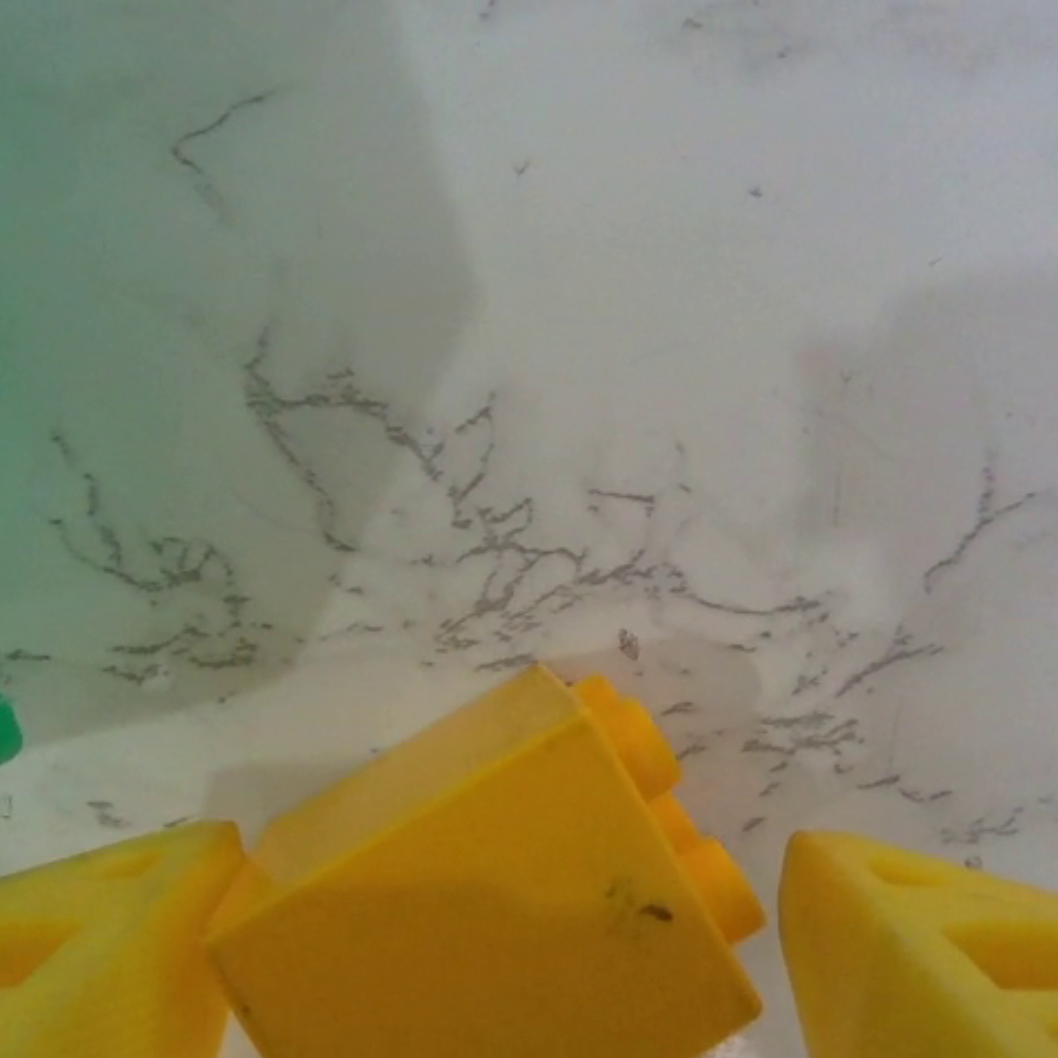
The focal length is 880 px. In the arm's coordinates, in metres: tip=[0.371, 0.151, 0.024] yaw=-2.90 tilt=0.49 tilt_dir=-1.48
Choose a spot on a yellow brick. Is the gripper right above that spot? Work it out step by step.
Yellow brick: pixel (467, 930)
Spot straight below the gripper: (516, 873)
Offset right in the image: about -0.006 m
Offset up in the image: about 0.001 m
Image right, in the arm's axes = (cos(yaw), sin(yaw)) = (cos(-2.90), sin(-2.90)) = (-0.971, -0.239)
Image up, in the arm's axes = (-sin(yaw), cos(yaw)) = (0.239, -0.971)
Move = offset right * image right + offset up * image up = -0.006 * (-0.971, -0.239) + 0.001 * (0.239, -0.971) = (0.006, 0.000) m
New position = tip + move = (0.371, 0.151) + (0.006, 0.000) = (0.377, 0.151) m
Length of the move = sqrt(0.006^2 + 0.000^2) = 0.006 m
Lined up (within 0.02 m)? 0.006 < 0.02, so yes
